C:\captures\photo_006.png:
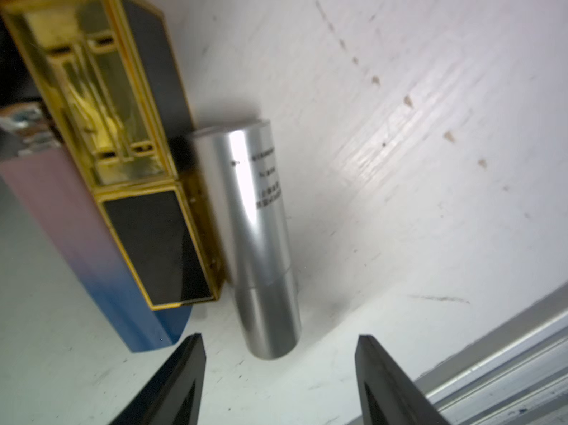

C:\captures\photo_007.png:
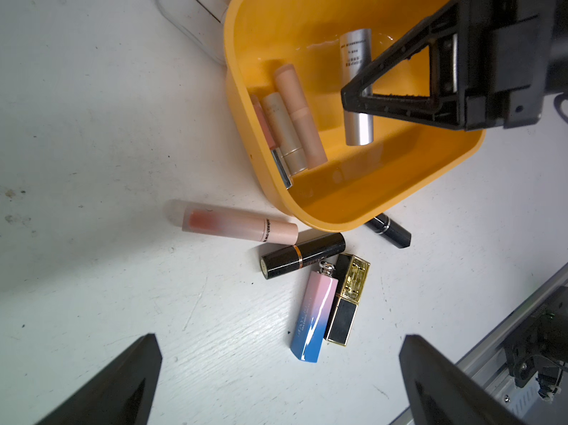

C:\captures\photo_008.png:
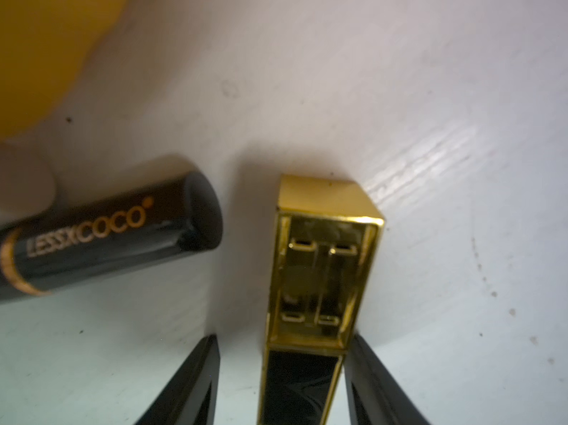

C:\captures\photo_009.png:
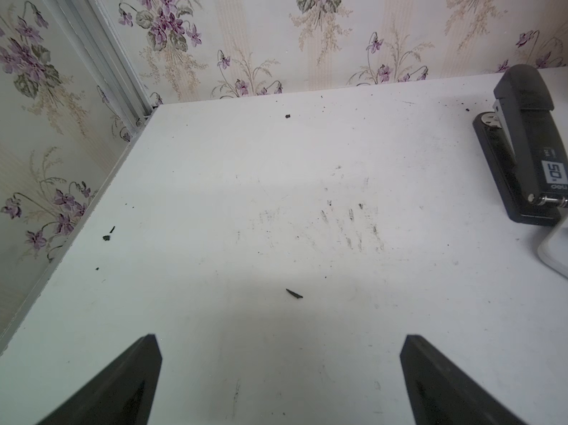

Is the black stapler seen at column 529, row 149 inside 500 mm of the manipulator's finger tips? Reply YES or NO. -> YES.
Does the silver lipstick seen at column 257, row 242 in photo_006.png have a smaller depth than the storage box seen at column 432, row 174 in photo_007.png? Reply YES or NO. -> YES.
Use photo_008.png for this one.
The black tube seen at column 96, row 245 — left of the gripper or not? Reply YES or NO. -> YES.
